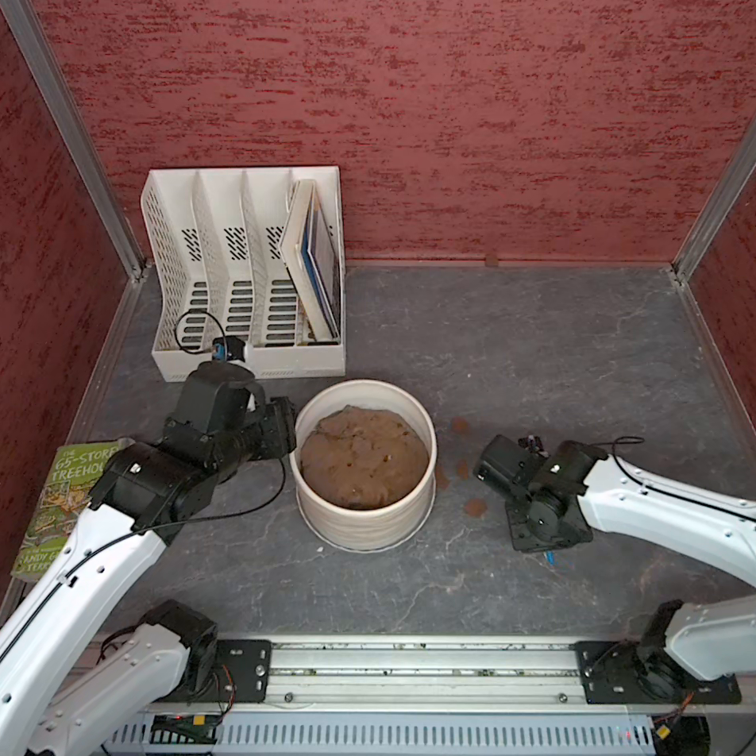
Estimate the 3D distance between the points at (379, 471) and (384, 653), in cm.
23.8
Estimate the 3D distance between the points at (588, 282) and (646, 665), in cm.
73.9
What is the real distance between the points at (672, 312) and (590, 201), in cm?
28.4
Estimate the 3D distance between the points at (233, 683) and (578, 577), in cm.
49.6
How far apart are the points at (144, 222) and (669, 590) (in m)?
0.996
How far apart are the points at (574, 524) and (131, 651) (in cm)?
48.1
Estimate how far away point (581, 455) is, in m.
0.615
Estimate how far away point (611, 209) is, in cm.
116.7
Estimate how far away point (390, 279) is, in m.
1.212
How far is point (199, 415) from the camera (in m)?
0.538
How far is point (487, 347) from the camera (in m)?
1.101
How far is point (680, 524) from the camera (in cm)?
50.7
